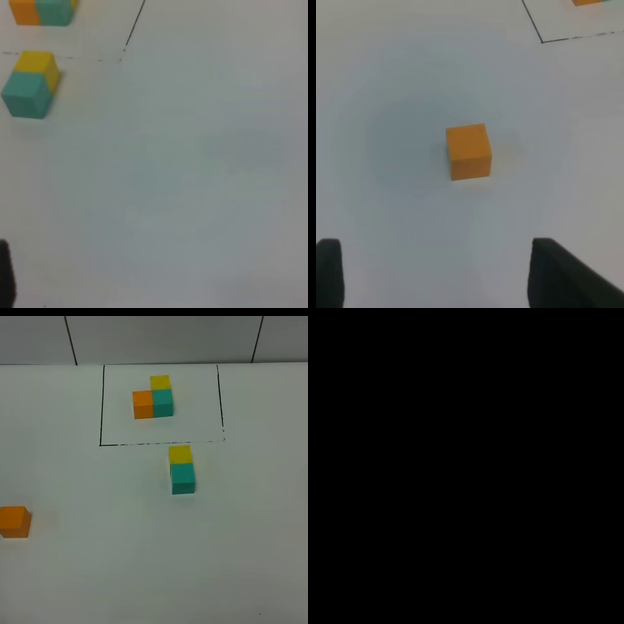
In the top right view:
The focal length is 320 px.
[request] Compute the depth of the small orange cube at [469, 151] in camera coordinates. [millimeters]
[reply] 353 mm
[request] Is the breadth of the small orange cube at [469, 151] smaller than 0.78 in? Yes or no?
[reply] No
